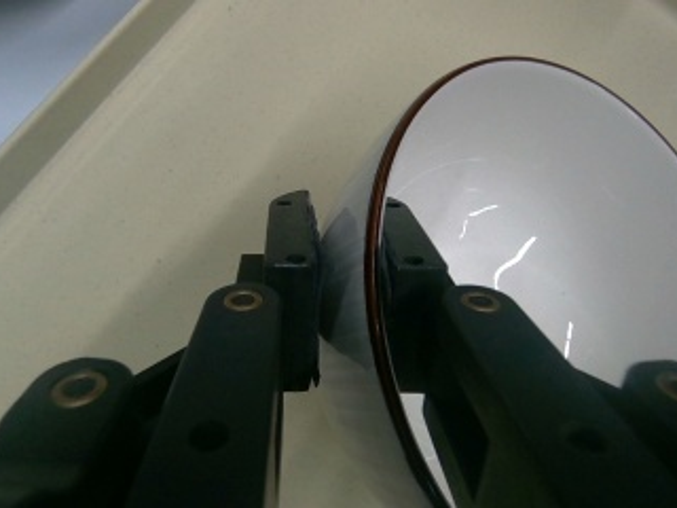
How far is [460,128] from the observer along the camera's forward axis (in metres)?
0.110

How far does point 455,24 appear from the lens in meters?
0.194

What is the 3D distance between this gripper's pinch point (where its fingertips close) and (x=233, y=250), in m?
0.056

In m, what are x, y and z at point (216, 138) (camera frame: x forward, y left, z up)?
(0.159, 0.043, 0.041)

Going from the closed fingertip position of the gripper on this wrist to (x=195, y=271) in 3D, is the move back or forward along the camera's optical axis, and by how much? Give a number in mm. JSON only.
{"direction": "forward", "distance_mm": 41}

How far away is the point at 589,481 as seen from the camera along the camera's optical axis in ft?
0.150

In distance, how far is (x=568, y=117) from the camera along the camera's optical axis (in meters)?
0.113

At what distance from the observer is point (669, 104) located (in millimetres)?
212

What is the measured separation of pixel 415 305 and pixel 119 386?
45 mm

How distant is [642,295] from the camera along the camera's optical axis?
0.130 m

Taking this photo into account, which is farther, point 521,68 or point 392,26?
point 392,26

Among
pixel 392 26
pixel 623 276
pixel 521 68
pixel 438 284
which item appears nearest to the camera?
pixel 438 284

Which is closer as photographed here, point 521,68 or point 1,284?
point 521,68

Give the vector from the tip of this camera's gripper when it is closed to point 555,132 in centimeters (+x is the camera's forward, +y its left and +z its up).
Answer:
(0.8, -5.6, 2.5)

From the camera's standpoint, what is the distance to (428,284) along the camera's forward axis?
0.238ft

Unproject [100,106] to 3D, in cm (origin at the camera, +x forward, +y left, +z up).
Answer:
(15.0, 8.1, 5.0)

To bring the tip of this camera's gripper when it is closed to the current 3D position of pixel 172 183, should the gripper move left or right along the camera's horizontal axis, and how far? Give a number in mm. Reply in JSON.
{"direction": "left", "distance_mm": 53}

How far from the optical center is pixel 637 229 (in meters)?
0.125

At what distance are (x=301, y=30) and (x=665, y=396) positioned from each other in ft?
0.543

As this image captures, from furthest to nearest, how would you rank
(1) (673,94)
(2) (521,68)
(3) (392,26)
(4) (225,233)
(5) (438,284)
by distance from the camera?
1. (1) (673,94)
2. (3) (392,26)
3. (4) (225,233)
4. (2) (521,68)
5. (5) (438,284)

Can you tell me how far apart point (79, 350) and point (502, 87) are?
0.137m

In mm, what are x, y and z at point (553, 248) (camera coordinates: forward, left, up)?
(134, -60, 1)

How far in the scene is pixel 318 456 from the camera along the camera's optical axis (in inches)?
5.77

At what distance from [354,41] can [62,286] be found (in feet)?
0.456

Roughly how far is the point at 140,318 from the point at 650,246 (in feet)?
0.480

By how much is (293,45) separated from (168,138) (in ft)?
0.198

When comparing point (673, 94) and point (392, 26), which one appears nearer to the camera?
point (392, 26)
